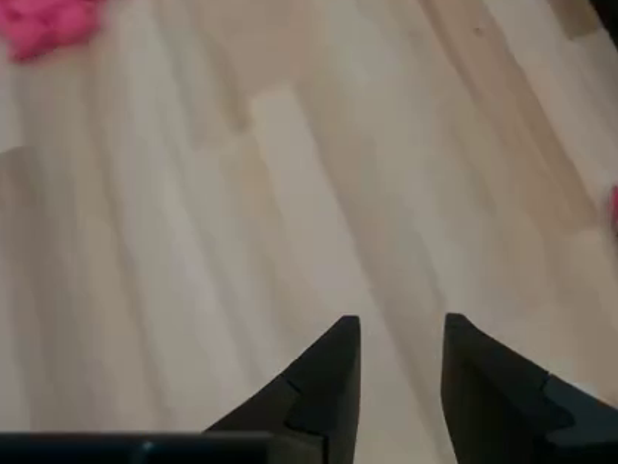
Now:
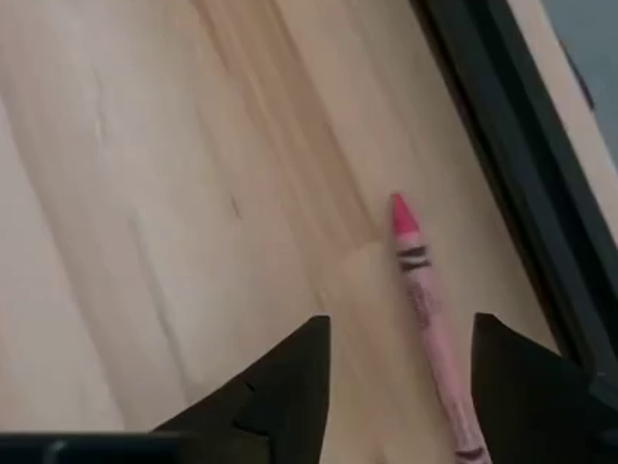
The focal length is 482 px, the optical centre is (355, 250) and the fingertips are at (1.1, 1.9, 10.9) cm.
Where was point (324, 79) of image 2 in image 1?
[550, 103]
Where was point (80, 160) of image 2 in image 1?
[366, 167]
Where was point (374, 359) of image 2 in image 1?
[606, 314]
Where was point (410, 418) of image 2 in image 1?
out of view
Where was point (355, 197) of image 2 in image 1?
[581, 191]
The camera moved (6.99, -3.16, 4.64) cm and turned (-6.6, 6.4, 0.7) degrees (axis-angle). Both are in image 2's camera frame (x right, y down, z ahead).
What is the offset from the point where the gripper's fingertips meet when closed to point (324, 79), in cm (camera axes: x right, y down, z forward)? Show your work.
Same point in image 1: (550, 103)
Lens distortion: small
Without the rotation = (550, 103) rotated by (6.6, -6.4, -0.7) degrees = (494, 45)
Disparity in x = 494 - 324 = 170 px
Pixels from centre = 494 - 355 = 139 px
Depth = (focal length * move right - pixels from centre * move ahead) / disparity = (482 * 6.99 - 139 * 4.64) / 170 = (3369.18 - 644.96) / 170 = 2724.22 / 170 = 16.0 cm
Right of the camera = (x - centre x) * depth / focal length = (324 - 355) * 16.0 / 482 = -1.0 cm
Down from the camera = (y - centre y) * depth / focal length = (79 - 250) * 16.0 / 482 = -5.7 cm
Offset = (right, down, depth) - fingertips = (-1.0, -5.7, 16.0) - (1.1, 1.9, 10.9) = (-2.1, -7.6, 5.1) cm
Would the fingertips close on that exact spot? no
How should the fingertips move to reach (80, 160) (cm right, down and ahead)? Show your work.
Same point in image 1: (366, 167)
Lens distortion: small
Without the rotation = (366, 167) rotated by (6.6, -6.4, -0.7) degrees = (310, 108)
Disparity in x = 310 - 80 = 230 px
Pixels from centre = 310 - 355 = -45 px
Depth = (focal length * move right - pixels from centre * move ahead) / disparity = (482 * 6.99 - (-45) * 4.64) / 230 = (3369.18 - (-208.8)) / 230 = 3577.98 / 230 = 15.6 cm
Right of the camera = (x - centre x) * depth / focal length = (80 - 355) * 15.6 / 482 = -8.9 cm
Down from the camera = (y - centre y) * depth / focal length = (160 - 250) * 15.6 / 482 = -2.9 cm
Offset = (right, down, depth) - fingertips = (-8.9, -2.9, 15.6) - (1.1, 1.9, 10.9) = (-10.0, -4.8, 4.7) cm
Would the fingertips close on that exact spot? no
